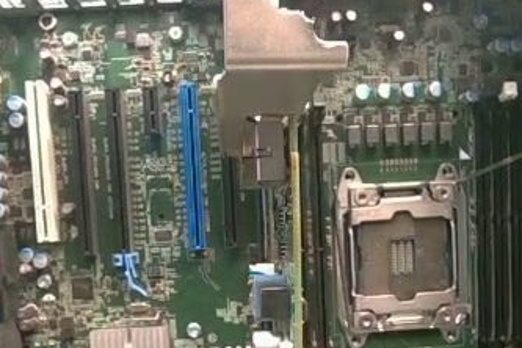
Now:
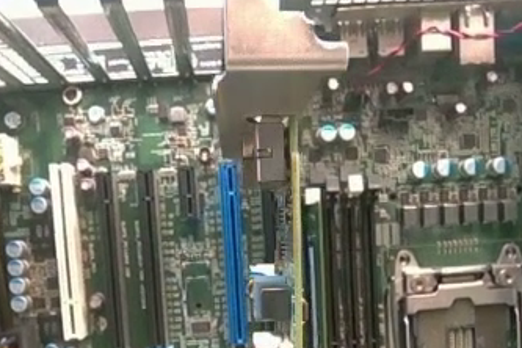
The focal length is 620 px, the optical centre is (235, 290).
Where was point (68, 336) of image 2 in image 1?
[41, 238]
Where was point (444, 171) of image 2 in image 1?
[385, 94]
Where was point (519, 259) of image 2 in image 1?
[455, 177]
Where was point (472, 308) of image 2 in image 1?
[412, 220]
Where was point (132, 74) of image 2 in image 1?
[102, 3]
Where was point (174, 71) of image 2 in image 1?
[140, 1]
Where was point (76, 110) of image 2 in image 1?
[51, 35]
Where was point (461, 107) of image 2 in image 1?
[400, 34]
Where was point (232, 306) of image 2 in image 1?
[192, 217]
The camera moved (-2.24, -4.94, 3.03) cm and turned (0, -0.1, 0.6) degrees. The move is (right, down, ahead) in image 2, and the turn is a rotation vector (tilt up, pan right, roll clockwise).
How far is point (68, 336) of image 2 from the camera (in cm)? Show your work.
Match in image 1: (41, 238)
Lens distortion: small
Corrected for the turn = (41, 238) rotated by (0, 0.1, -0.6) degrees = (42, 240)
Shift in y = 240 − 336 = -96 px
Pixels from centre = 240 − 290 = -50 px
Depth = (focal length × move down − pixels from centre × move ahead) / shift = (620 × (-4.94) − (-50) × 3.03) / (-96) = (-3062.8 − (-151.5)) / (-96) = -2911.3 / (-96) = 30.3 cm
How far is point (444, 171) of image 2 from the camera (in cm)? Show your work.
Match in image 1: (385, 94)
Lens distortion: small
Corrected for the turn = (385, 94) rotated by (0, 0.1, -0.6) degrees = (384, 92)
Shift in y = 92 − 171 = -79 px
Pixels from centre = 92 − 290 = -198 px
Depth = (focal length × move down − pixels from centre × move ahead) / shift = (620 × (-4.94) − (-198) × 3.03) / (-79) = (-3062.8 − (-599.94)) / (-79) = -2462.86 / (-79) = 31.2 cm
